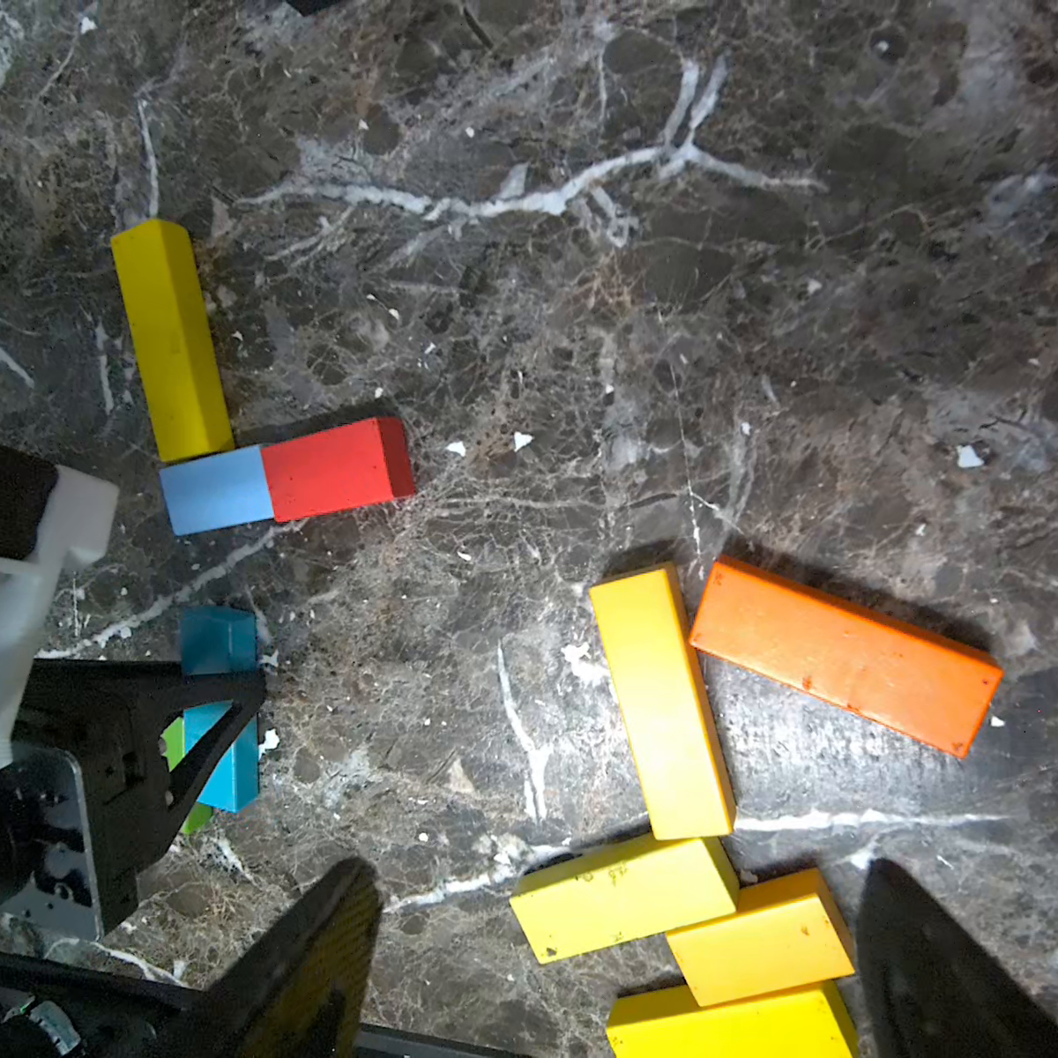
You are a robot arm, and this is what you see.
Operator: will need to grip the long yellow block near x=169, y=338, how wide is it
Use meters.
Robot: Somewhere near 0.033 metres.
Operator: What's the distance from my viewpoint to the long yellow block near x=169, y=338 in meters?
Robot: I'd say 0.246 metres.
